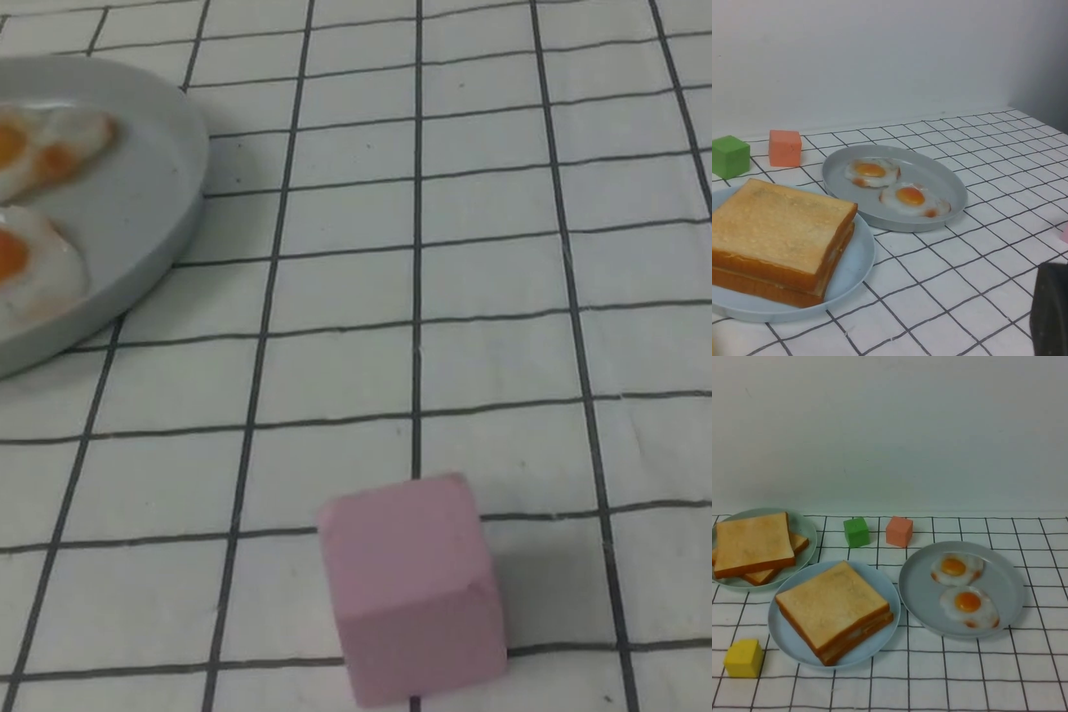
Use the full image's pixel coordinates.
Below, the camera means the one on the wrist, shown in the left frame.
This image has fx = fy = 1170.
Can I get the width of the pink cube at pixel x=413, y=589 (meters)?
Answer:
The pink cube at pixel x=413, y=589: about 0.034 metres.
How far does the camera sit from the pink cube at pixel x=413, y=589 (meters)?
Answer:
Depth: 0.241 metres.
